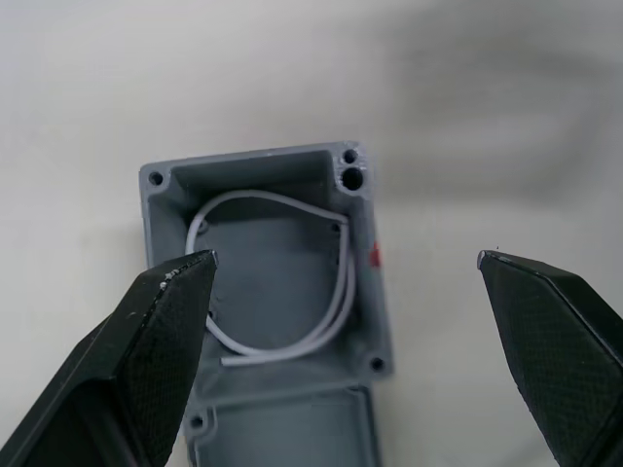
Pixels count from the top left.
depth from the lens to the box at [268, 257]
15.2 cm.
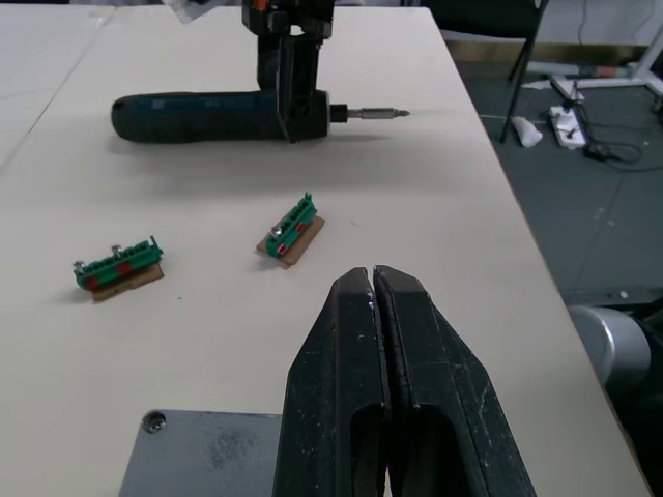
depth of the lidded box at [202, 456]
13.7 cm.
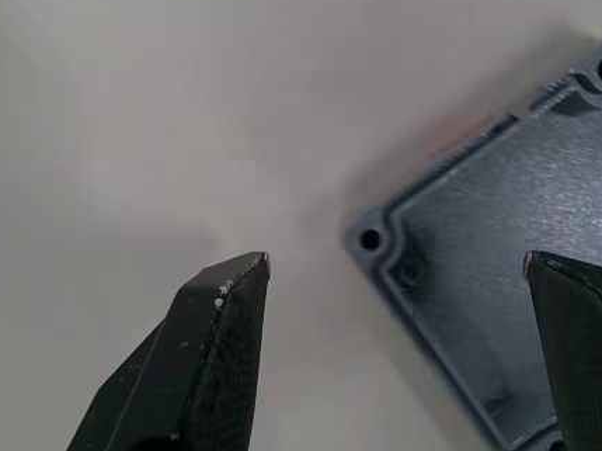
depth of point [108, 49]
11.2 cm.
